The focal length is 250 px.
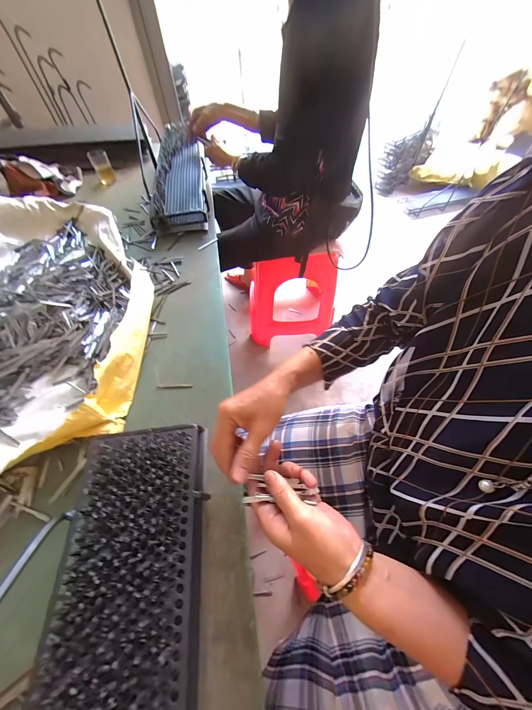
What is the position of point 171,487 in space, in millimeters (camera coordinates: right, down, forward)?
(-116, 164, 309)

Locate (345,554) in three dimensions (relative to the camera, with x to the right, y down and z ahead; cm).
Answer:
(7.0, 17.7, 22.2)

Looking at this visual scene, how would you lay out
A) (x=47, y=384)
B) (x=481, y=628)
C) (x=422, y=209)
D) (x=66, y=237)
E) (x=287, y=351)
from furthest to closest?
(x=422, y=209) > (x=287, y=351) > (x=66, y=237) > (x=47, y=384) > (x=481, y=628)

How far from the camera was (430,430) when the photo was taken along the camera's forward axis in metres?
0.26

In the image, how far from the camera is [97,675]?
0.719 ft

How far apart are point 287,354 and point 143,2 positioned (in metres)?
2.07

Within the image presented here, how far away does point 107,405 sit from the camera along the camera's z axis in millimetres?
414

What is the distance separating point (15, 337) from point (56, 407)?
0.17 m

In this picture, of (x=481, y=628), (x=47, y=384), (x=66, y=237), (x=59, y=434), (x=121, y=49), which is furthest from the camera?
(x=121, y=49)

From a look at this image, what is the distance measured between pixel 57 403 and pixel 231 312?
97.5 centimetres

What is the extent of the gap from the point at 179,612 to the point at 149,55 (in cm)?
240.9

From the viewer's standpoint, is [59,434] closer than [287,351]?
Yes

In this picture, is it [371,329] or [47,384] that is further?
[47,384]

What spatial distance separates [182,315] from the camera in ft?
1.82

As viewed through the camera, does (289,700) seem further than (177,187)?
No

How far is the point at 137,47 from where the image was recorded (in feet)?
4.66

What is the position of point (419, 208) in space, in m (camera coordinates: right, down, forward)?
(1.185, -1.129, 1.928)

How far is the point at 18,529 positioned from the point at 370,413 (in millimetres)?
542

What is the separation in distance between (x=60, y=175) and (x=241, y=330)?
903 mm

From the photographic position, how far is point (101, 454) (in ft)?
1.07

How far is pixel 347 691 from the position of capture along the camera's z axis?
0.31m

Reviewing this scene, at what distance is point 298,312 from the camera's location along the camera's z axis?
136.6 centimetres

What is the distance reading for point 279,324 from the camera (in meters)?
1.14
